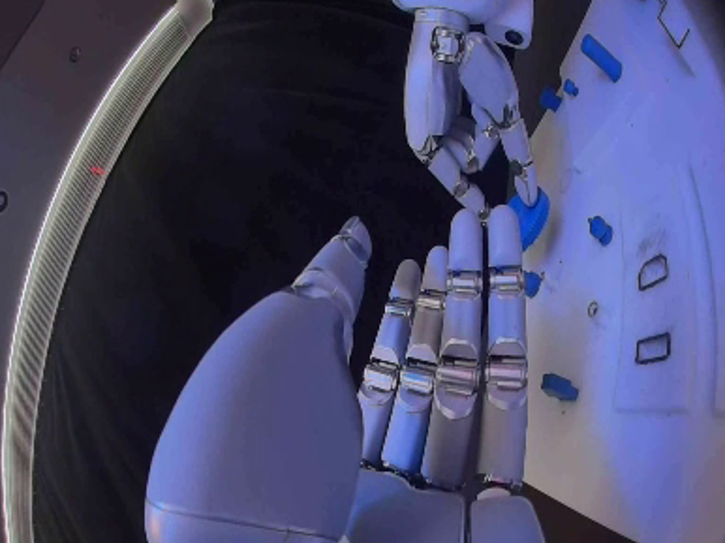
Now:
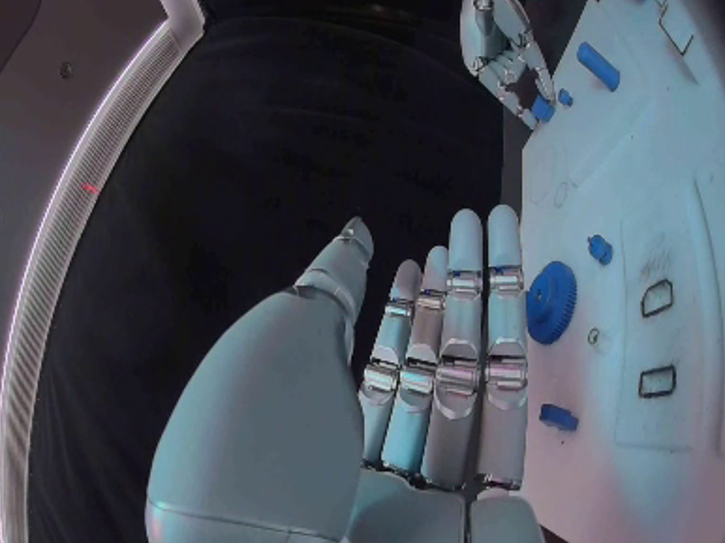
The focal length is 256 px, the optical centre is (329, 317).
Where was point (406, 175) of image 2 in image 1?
[414, 161]
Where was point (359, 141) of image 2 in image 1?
[367, 127]
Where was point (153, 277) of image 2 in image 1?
[161, 257]
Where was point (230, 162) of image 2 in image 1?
[238, 145]
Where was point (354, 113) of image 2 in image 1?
[362, 99]
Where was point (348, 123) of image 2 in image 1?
[356, 108]
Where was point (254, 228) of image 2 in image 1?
[262, 209]
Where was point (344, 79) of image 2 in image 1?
[353, 65]
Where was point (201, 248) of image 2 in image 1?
[210, 230]
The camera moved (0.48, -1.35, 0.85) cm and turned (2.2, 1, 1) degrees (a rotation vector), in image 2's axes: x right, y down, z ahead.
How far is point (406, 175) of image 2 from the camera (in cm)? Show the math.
Match in image 1: (414, 161)
Lens distortion: too large to triangulate
Depth: about 63.7 cm
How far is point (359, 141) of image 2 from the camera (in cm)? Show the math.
Match in image 1: (367, 127)
Lens distortion: too large to triangulate
Depth: about 68.0 cm
